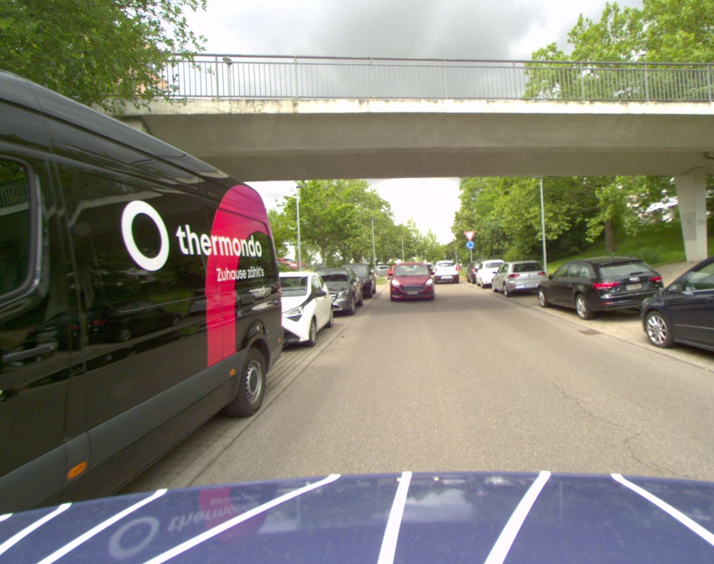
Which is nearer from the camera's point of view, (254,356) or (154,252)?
(154,252)

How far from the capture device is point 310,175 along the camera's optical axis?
14.4 metres

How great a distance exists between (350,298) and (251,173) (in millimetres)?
5626

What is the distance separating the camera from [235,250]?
429 cm

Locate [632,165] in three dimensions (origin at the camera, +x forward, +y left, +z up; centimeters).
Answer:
(1401, -1036, 436)

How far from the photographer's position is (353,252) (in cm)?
7244

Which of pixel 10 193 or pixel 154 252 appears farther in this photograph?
pixel 154 252

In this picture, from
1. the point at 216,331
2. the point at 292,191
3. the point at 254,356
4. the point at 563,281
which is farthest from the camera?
the point at 292,191

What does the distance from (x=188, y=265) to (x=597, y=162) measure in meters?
15.1

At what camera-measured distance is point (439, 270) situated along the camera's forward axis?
27.5m

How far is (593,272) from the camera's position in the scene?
9.06m

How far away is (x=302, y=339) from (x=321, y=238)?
31447mm

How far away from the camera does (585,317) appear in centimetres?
941

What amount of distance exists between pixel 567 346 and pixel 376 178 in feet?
30.9

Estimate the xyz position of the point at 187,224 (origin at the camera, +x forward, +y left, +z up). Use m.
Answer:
(3.49, 1.33, 0.47)

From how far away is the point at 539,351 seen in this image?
708cm

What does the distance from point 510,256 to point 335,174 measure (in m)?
26.2

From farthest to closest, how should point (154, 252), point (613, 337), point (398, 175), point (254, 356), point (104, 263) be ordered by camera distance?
1. point (398, 175)
2. point (613, 337)
3. point (254, 356)
4. point (154, 252)
5. point (104, 263)

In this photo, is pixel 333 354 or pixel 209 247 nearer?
pixel 209 247

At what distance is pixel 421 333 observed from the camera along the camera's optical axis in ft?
31.2

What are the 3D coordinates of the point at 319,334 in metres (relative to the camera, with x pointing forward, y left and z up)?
(8.86, 0.71, -1.11)

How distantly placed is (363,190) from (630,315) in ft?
212

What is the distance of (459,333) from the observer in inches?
366
